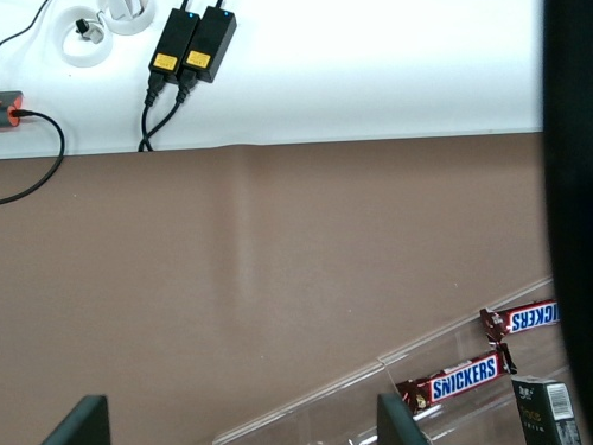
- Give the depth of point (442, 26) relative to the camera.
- 69.3 cm.
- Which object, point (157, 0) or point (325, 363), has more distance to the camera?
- Point (157, 0).
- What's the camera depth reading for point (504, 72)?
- 67.3 cm.
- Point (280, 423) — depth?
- 54.7 cm.
